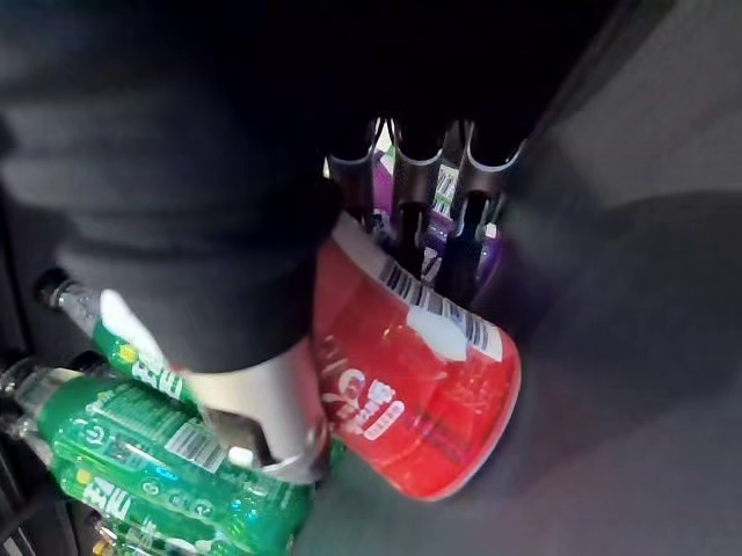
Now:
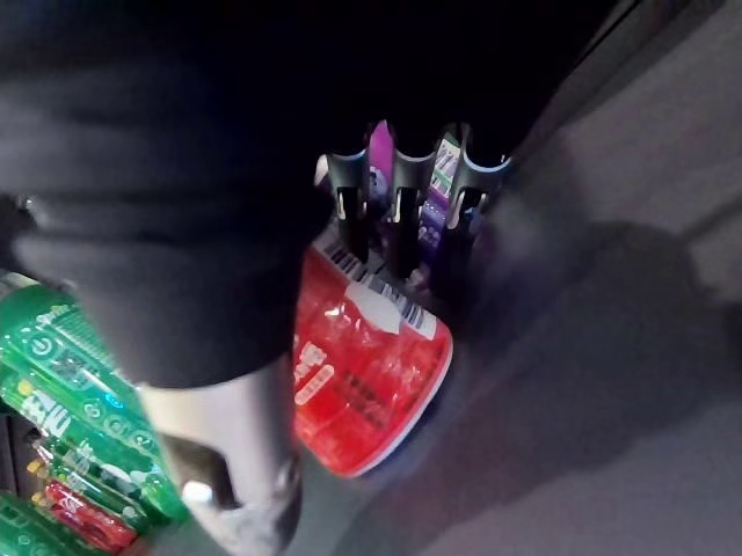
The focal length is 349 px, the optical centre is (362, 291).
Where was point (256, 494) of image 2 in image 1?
moved
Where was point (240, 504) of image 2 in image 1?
moved
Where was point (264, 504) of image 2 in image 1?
moved
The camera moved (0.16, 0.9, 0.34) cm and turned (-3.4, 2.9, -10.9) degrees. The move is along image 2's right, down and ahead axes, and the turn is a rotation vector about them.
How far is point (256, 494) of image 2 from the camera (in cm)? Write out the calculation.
Match in image 1: it moved, so can't triangulate
Estimated depth ≈ 7.7 cm
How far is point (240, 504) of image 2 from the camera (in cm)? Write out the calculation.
Match in image 1: it moved, so can't triangulate
Estimated depth ≈ 7.7 cm
